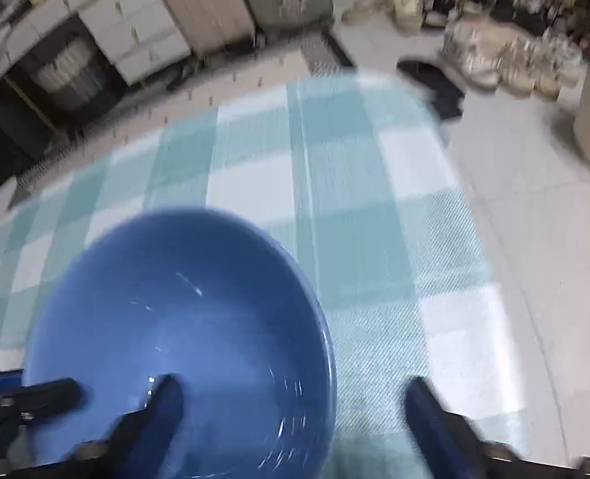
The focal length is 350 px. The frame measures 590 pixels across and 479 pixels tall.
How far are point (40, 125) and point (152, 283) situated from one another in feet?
6.91

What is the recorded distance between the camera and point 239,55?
137.8 cm

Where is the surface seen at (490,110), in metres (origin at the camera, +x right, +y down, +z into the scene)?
(0.561, -0.398, 0.860)

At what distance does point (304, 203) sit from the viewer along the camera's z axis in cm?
26.4

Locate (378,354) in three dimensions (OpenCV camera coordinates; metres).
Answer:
(0.049, 0.066, 0.190)

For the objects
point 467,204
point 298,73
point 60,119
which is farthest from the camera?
point 60,119

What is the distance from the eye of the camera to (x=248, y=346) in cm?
18.4

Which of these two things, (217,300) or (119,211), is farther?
(119,211)

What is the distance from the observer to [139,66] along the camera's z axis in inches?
53.76

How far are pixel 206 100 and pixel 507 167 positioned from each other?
3.451 feet

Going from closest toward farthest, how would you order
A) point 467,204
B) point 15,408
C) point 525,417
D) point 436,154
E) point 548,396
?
point 15,408, point 525,417, point 467,204, point 436,154, point 548,396

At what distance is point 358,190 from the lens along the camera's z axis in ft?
0.84

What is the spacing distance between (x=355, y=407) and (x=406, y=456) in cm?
4.1

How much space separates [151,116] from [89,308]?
4.475 feet

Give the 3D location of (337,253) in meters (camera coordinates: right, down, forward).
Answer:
(0.029, 0.009, 0.233)

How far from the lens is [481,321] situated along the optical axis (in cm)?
18.2

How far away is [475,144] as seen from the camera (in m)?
0.81

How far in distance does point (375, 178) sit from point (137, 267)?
0.18m

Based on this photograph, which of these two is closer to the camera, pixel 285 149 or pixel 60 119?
pixel 285 149

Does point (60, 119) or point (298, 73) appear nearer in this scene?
point (298, 73)

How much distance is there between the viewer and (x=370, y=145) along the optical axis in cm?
27.9

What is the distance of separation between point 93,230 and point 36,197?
0.700 feet

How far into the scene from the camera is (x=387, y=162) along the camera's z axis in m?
0.27
